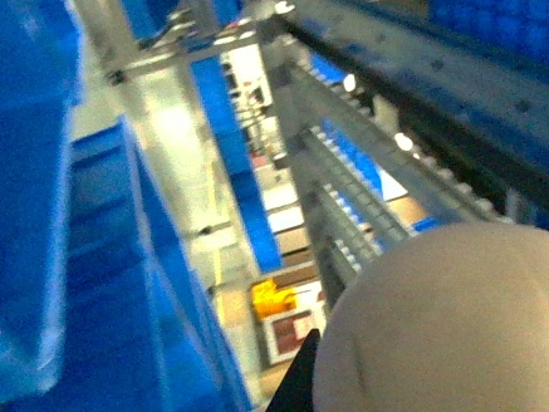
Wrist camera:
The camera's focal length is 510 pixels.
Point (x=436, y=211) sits 60.6 centimetres from the camera.
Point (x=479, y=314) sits 7.0 centimetres from the camera.
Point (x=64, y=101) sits 58.6 centimetres from the camera.
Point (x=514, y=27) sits 37.7 centimetres from the camera.
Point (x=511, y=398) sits 6.5 centimetres from the camera.
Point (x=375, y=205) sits 80.2 centimetres from the camera.
